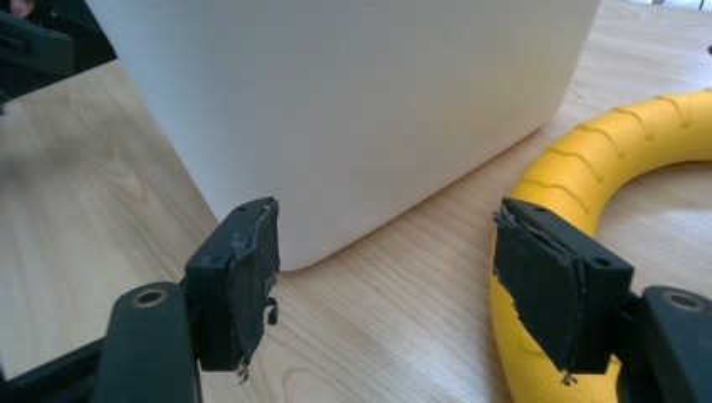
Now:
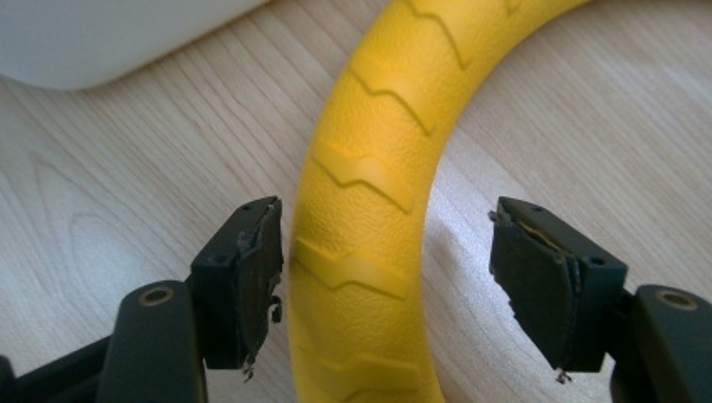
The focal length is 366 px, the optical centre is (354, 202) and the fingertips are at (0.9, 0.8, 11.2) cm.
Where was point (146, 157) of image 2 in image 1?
[342, 317]
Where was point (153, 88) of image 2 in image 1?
[341, 268]
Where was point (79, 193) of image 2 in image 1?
[290, 352]
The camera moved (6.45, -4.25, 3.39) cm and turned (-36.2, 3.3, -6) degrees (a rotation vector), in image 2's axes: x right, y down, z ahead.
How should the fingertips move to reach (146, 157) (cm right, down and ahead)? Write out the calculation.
Same point in image 1: (342, 317)
Lens distortion: small
Without the rotation = (342, 317) rotated by (36.2, -3.3, 6) degrees = (320, 75)
Disparity in x = 320 - 146 = 174 px
Pixels from centre = 320 - 354 = -34 px
Depth = (focal length * move right - pixels from centre * move ahead) / disparity = (366 * 6.45 - (-34) * 3.39) / 174 = (2360.7 - (-115.26)) / 174 = 2475.96 / 174 = 14.2 cm
Right of the camera = (x - centre x) * depth / focal length = (146 - 354) * 14.2 / 366 = -8.1 cm
Down from the camera = (y - centre y) * depth / focal length = (157 - 202) * 14.2 / 366 = -1.7 cm
Offset = (right, down, depth) - fingertips = (-8.1, -1.7, 14.2) - (0.9, 0.8, 11.2) = (-9.0, -2.5, 3.0) cm
Between the fingers? no
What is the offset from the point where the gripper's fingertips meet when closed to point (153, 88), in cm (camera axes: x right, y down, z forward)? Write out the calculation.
Same point in image 1: (341, 268)
Lens distortion: small
Without the rotation = (341, 268) rotated by (36.2, -3.3, 6) degrees = (323, 21)
Disparity in x = 323 - 153 = 170 px
Pixels from centre = 323 - 354 = -31 px
Depth = (focal length * move right - pixels from centre * move ahead) / disparity = (366 * 6.45 - (-31) * 3.39) / 170 = (2360.7 - (-105.09)) / 170 = 2465.79 / 170 = 14.5 cm
Right of the camera = (x - centre x) * depth / focal length = (153 - 354) * 14.5 / 366 = -8.0 cm
Down from the camera = (y - centre y) * depth / focal length = (88 - 202) * 14.5 / 366 = -4.5 cm
Offset = (right, down, depth) - fingertips = (-8.0, -4.5, 14.5) - (0.9, 0.8, 11.2) = (-8.9, -5.3, 3.3) cm
Between the fingers? no
